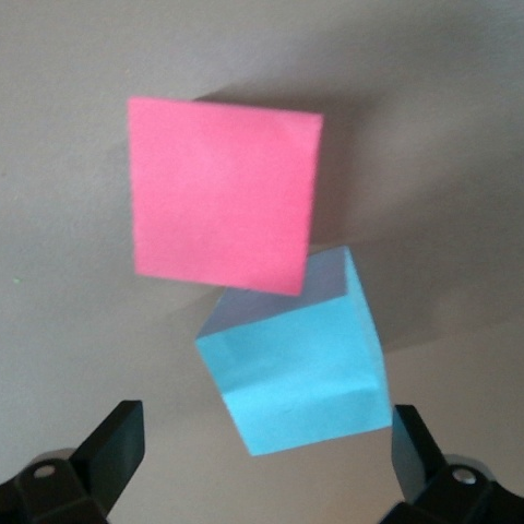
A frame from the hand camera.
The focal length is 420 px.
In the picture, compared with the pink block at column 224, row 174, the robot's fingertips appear lower.
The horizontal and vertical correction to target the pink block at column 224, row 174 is 1.2 centimetres left and 9.4 centimetres up.
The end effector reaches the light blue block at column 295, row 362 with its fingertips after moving 1.0 centimetres right, 2.7 centimetres up and 0.4 centimetres back.
